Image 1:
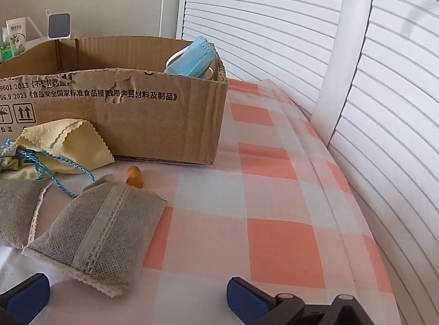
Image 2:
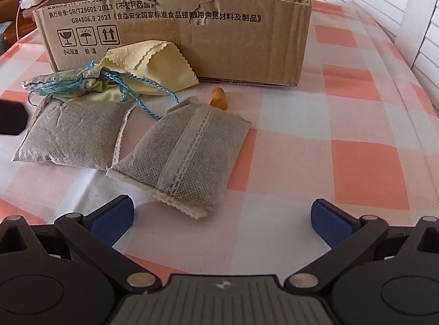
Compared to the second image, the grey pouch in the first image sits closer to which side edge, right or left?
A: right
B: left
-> B
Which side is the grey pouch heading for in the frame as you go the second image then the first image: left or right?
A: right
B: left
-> B
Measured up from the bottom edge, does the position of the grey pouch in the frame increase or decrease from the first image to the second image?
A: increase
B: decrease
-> A
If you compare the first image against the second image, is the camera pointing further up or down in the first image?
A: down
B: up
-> B
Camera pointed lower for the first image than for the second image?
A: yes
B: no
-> B
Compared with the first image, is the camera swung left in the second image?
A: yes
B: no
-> A
